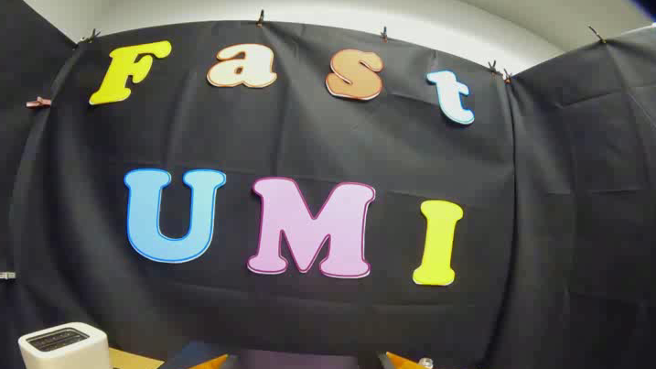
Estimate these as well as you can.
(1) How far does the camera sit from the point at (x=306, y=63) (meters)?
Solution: Close to 1.010 m.
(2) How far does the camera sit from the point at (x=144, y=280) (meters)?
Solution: Close to 0.719 m.
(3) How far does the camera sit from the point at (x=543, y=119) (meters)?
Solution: Close to 1.049 m.
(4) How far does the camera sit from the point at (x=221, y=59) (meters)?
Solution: Close to 0.959 m.
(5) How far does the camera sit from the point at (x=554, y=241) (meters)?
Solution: Close to 0.881 m.
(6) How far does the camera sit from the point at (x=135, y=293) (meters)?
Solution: Close to 0.702 m.
